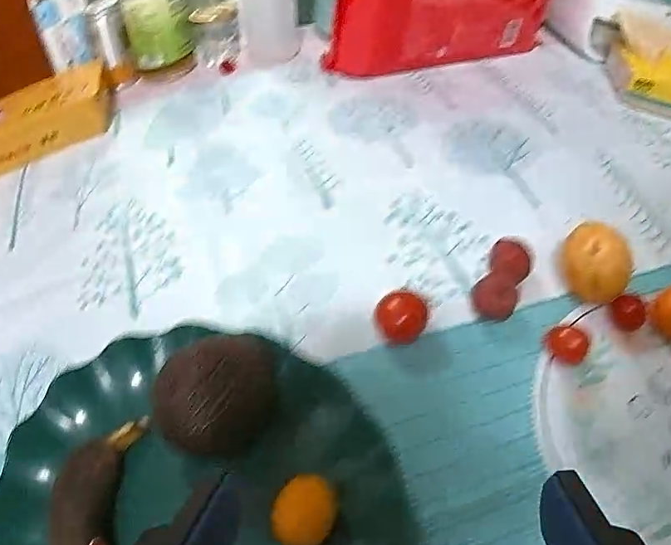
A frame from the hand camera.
I need to know if the red pack @ (438, 2) is closer than 0.3 m to the camera.
No
I'd like the distance from the camera to the yellow box @ (35, 134). Tell me briefly.
I'd say 0.460 m.
Compute the depth of the yellow fruit @ (595, 260) in camera coordinates. Tell me briefly.
Somewhere near 0.304 m.
which one closer to camera, the dark banana @ (82, 503) or the point at (107, 72)? Tell me briefly.
The dark banana @ (82, 503), I think.
What's the front-to-back distance from the small yellow-orange fruit @ (305, 512) to the point at (640, 75), relative to the camera? Tell me briefly.
Looks like 0.263 m.
